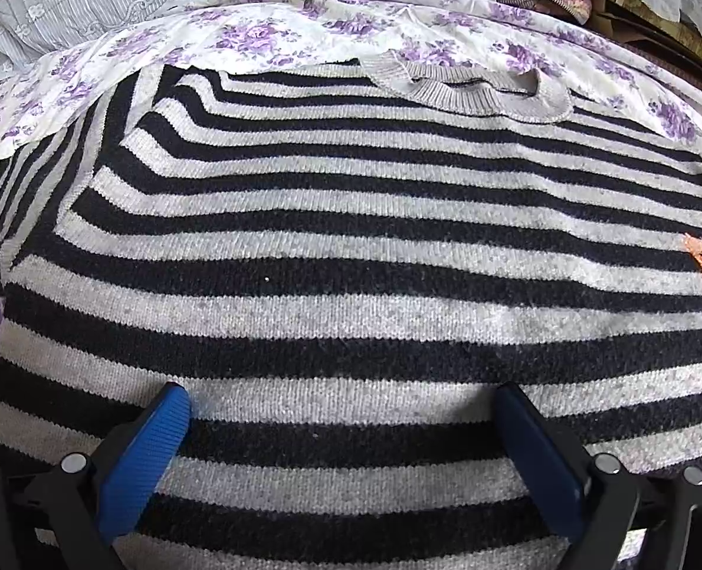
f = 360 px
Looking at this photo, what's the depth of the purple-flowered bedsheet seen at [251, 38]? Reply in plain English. Estimated at 255 millimeters.
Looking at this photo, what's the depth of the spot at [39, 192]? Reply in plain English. Estimated at 126 millimeters.
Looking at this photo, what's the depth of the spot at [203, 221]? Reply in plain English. Estimated at 132 millimeters.
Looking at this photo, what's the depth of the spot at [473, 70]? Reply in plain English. Estimated at 234 millimeters.
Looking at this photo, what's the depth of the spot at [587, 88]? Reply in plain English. Estimated at 228 millimeters.
